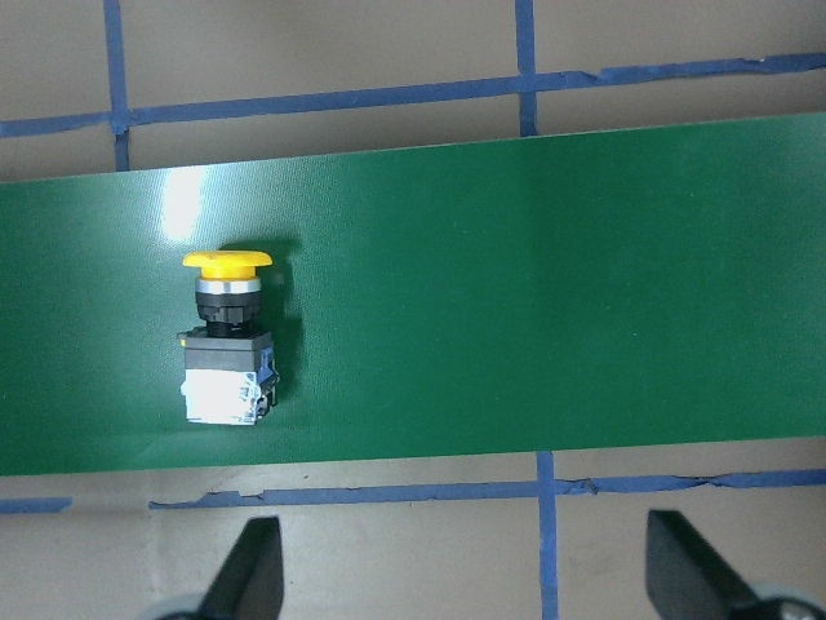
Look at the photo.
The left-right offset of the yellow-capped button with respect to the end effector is 4.0 inches to the left.
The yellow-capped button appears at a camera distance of 10.8 inches.
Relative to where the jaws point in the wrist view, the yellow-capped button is 2.7 inches up.
